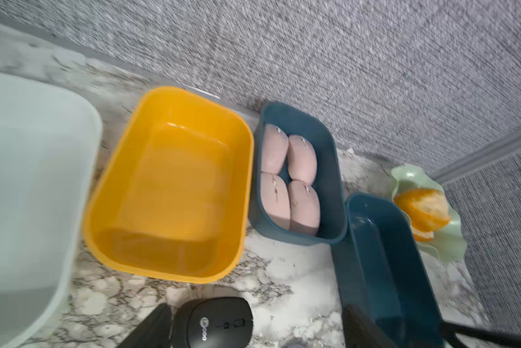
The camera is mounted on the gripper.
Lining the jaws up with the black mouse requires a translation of 4.4 cm to the left and 14.0 cm down.
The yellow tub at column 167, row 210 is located 23.0 cm from the end effector's fingertips.
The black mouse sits 23.7 cm from the camera.
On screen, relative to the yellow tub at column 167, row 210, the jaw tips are lower.
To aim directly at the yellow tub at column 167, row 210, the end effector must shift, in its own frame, down.
